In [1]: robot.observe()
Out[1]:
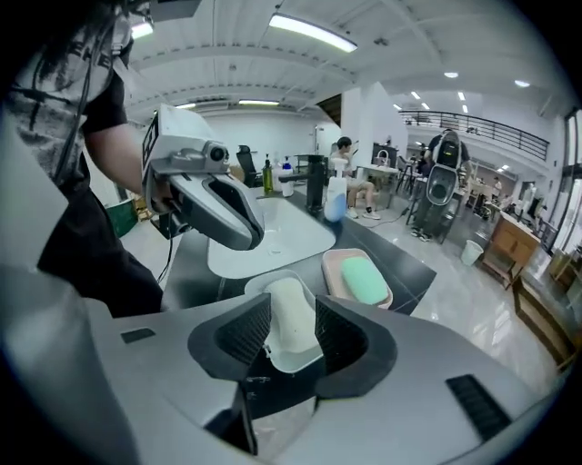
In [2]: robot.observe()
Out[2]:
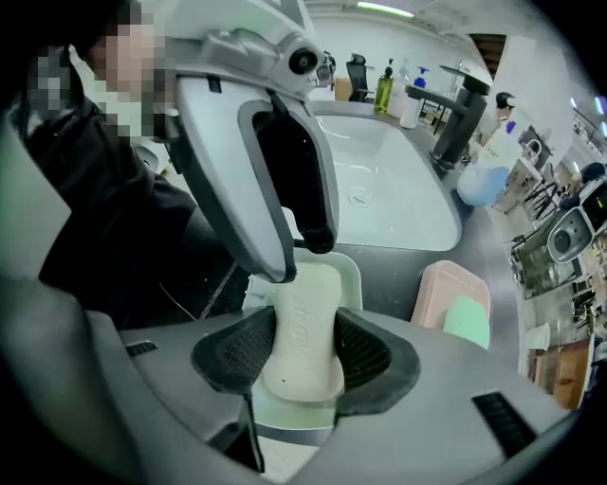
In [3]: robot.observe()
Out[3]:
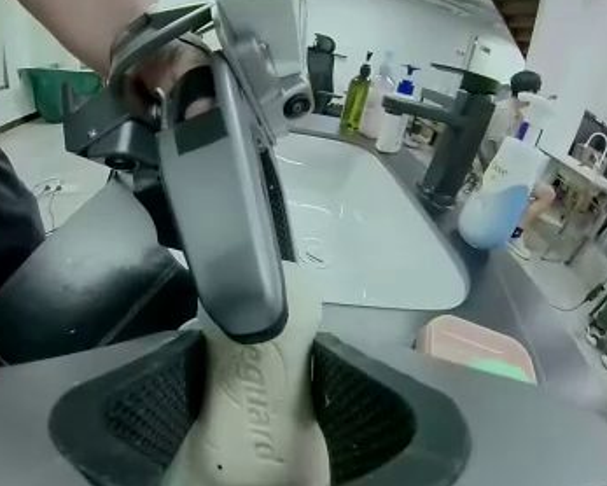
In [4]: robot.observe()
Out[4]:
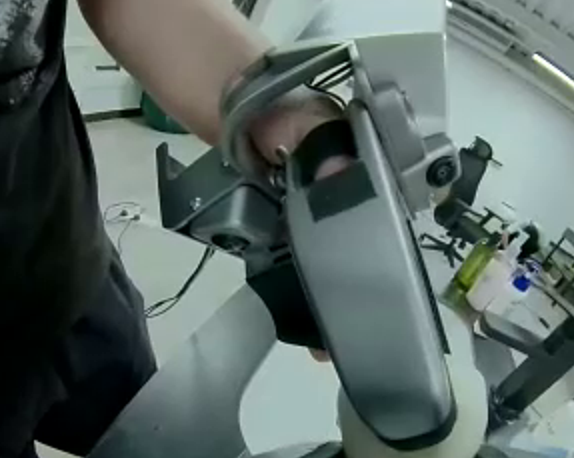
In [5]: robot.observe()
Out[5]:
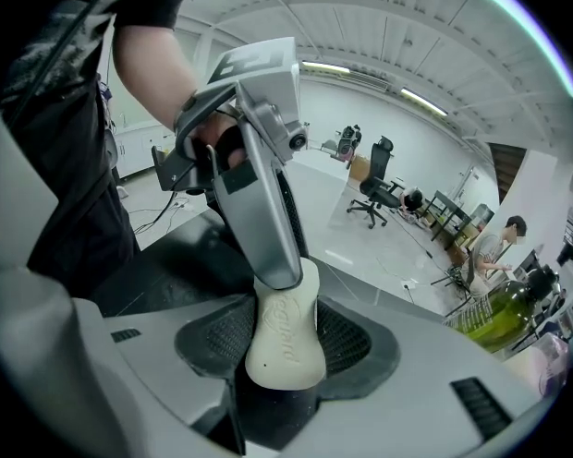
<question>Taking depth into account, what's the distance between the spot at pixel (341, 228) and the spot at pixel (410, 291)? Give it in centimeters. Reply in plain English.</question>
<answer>Measured point to point, the spot at pixel (341, 228) and the spot at pixel (410, 291) are 106.4 cm apart.</answer>
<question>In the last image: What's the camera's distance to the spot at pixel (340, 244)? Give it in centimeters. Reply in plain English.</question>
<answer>As far as I can tell, the spot at pixel (340, 244) is 146.4 cm from the camera.</answer>
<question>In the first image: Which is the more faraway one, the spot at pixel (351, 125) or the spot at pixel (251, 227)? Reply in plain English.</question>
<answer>Of the pair the spot at pixel (351, 125) and the spot at pixel (251, 227), the one farther out is the spot at pixel (351, 125).</answer>
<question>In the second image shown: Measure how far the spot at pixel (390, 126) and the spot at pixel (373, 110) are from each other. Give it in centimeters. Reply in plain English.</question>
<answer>The estimated distance from the spot at pixel (373, 110) to the spot at pixel (390, 126) is 14.4 cm.</answer>
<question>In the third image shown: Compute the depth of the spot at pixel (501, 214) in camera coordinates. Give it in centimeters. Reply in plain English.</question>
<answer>The estimated depth of the spot at pixel (501, 214) from the camera is 25.2 cm.</answer>
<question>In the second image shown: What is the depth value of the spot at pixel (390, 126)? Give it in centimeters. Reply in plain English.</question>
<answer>The spot at pixel (390, 126) sits 30.5 cm from the camera.</answer>
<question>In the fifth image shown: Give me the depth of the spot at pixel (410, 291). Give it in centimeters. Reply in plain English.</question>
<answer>The distance from the camera to the spot at pixel (410, 291) is 109.2 cm.</answer>
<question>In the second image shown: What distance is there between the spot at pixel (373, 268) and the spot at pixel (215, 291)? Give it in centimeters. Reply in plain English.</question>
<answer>The 3D distance between the spot at pixel (373, 268) and the spot at pixel (215, 291) comes to 15.8 cm.</answer>
